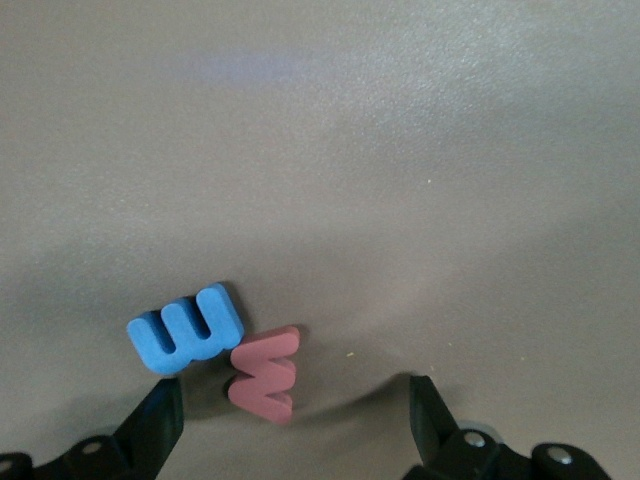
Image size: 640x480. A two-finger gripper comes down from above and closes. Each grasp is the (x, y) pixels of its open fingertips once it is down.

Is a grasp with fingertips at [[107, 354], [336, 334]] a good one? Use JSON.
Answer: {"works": true}

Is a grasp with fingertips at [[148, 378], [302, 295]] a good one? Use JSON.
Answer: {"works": true}

